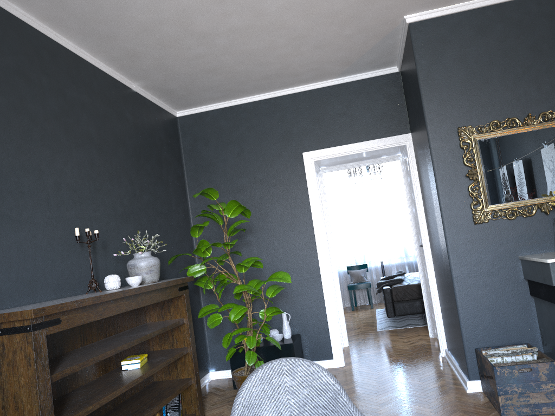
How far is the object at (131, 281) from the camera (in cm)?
324.4
